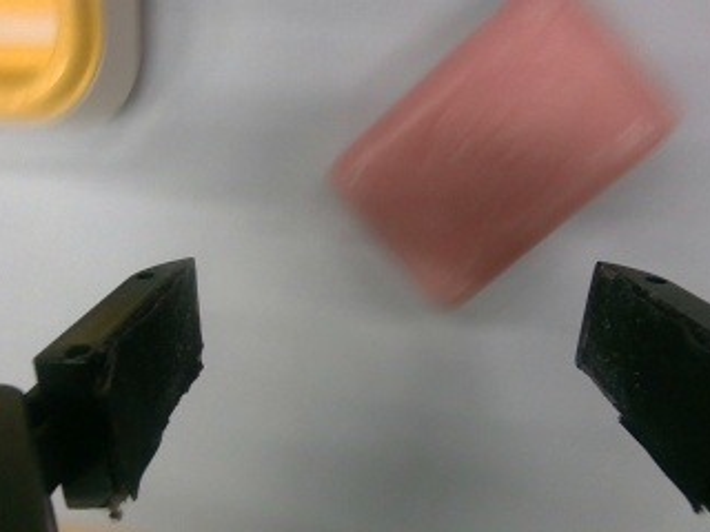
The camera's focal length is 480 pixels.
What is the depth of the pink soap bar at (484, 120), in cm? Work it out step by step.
Actual size: about 4.9 cm
Endpoints: (438, 67), (567, 216)
Size in the image = sqrt((567 - 438)^2 + (216 - 67)^2) = 197 px
Distance from the camera = focal length * actual size / size in the image = 480 * 4.9 / 197 = 11.9 cm
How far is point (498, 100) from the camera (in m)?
0.12
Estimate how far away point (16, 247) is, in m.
0.17
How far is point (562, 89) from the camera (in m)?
0.12
